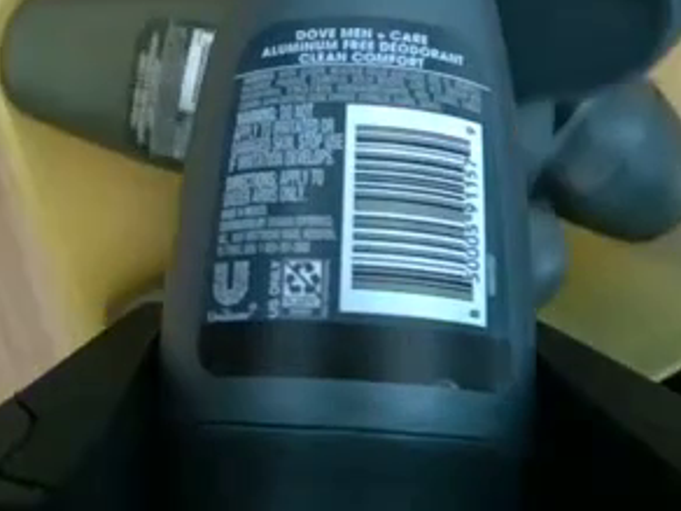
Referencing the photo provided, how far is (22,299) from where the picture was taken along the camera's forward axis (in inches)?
6.81

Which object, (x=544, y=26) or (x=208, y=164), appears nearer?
(x=208, y=164)

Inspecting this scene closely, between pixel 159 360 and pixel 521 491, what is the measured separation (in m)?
0.04

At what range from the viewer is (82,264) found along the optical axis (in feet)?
0.58

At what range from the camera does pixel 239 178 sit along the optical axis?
3.18 inches

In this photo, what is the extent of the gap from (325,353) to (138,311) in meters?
0.04

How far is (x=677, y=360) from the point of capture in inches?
8.08

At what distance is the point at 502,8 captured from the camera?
125mm

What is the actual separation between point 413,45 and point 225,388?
1.67 inches

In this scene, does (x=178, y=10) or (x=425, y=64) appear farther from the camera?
(x=178, y=10)

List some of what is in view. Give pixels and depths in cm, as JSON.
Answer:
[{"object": "dark grey pod", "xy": [353, 136], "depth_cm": 7.9}]

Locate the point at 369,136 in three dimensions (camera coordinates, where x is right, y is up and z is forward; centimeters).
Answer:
(0.3, 1.2, 7.9)

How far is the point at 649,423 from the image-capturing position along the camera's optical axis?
0.07m

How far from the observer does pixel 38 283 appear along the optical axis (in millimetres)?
174

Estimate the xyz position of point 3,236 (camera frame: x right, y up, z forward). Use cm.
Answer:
(-7.8, 0.4, 16.7)

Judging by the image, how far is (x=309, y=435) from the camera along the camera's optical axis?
0.07 metres

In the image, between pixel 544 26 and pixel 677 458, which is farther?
pixel 544 26
